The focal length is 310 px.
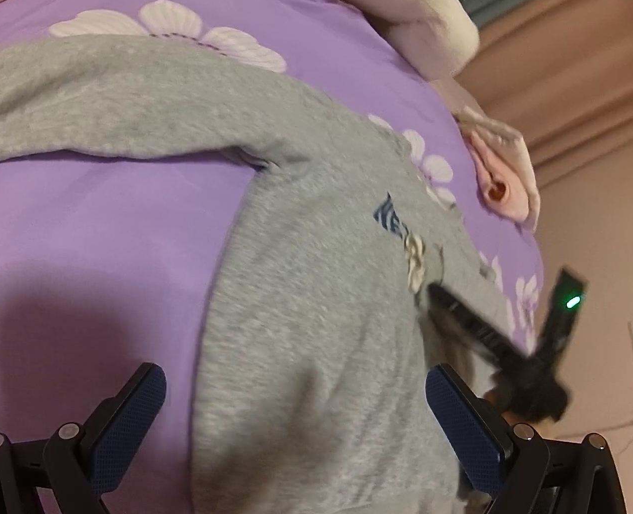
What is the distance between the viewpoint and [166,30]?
205mm

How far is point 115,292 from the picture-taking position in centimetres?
11.5

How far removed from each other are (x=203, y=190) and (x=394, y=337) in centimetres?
17.4

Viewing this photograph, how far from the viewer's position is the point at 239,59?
0.257 meters

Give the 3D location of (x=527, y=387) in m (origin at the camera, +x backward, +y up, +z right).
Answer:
(-0.182, -0.096, 0.165)

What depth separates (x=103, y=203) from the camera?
4.88 inches

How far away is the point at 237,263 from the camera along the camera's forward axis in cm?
16.0

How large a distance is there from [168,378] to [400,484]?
16.7cm

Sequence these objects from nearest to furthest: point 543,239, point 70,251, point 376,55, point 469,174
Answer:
point 70,251 → point 376,55 → point 469,174 → point 543,239

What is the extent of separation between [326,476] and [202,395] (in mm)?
81

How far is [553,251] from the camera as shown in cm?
115.9

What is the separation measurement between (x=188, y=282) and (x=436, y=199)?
1.340ft

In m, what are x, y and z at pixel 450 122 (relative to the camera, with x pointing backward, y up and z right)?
(-0.541, 0.273, 0.273)

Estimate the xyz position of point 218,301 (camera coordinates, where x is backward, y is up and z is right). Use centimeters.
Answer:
(-14.3, -2.1, -4.7)

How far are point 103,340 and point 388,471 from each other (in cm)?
18.4

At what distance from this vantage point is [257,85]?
9.80 inches

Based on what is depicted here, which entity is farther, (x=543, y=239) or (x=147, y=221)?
(x=543, y=239)

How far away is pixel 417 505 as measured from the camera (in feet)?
0.532

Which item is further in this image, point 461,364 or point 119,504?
point 461,364

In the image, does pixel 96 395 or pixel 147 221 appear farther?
pixel 147 221

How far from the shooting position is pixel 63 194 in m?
0.109

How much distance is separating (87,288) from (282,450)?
0.117m

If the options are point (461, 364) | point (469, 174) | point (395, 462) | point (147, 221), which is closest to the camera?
point (147, 221)
